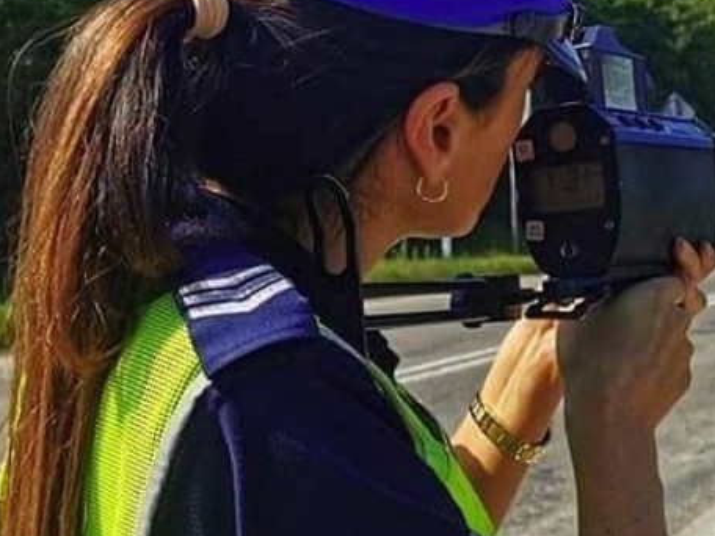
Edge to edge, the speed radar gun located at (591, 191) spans 12 centimetres.
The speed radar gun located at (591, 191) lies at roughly 145 centimetres from the camera.
